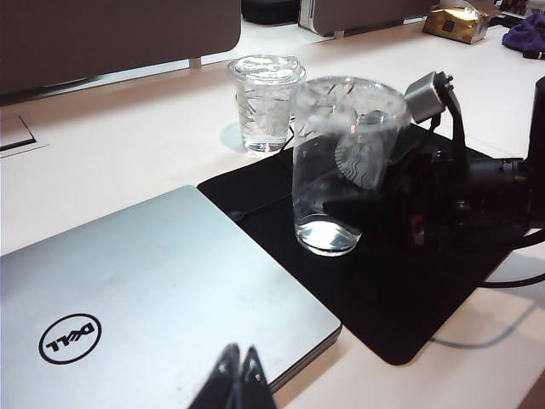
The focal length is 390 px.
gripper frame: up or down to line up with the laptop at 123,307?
down
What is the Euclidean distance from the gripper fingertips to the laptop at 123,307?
~0.234 meters
